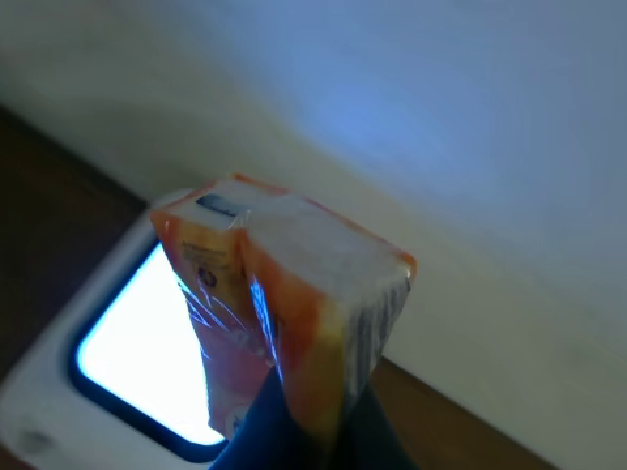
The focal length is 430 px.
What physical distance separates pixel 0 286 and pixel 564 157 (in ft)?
0.861

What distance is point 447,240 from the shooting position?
20.4 cm

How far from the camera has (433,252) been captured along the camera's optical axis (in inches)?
8.40

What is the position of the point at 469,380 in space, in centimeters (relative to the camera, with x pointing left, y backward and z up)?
(-10.4, -28.2, -9.7)

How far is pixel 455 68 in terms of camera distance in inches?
5.81

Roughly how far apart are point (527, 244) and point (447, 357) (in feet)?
0.371

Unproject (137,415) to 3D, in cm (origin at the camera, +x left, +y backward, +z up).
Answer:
(6.3, -15.2, -6.5)

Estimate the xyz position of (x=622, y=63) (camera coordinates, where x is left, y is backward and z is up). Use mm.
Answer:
(-94, -128, 53)

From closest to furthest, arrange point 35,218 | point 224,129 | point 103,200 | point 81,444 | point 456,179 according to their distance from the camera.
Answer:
point 81,444
point 456,179
point 224,129
point 35,218
point 103,200

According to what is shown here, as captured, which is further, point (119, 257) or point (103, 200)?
point (103, 200)

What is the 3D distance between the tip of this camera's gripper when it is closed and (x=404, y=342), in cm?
19.9

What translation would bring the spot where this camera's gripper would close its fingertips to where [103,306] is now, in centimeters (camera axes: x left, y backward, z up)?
(7.9, -6.5, 0.8)

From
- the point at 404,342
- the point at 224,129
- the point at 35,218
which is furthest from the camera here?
the point at 404,342

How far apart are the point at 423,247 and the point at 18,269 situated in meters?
0.210

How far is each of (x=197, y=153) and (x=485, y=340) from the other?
0.637 ft

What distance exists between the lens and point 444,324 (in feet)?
0.822

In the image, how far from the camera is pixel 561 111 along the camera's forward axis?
0.144m

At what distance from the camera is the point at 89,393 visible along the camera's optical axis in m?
0.149

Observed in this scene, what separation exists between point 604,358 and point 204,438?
20.2 cm

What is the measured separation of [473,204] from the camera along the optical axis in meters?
0.184

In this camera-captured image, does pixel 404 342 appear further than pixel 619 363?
Yes

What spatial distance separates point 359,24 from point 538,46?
0.059 metres

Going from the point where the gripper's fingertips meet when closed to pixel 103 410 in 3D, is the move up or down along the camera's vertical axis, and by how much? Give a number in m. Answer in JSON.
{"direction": "down", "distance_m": 0.028}

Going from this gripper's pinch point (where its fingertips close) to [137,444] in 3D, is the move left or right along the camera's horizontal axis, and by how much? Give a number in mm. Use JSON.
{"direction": "left", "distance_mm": 62}

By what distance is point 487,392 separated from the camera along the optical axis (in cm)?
28.4

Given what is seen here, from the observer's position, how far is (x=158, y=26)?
0.183 meters

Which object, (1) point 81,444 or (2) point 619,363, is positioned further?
(2) point 619,363
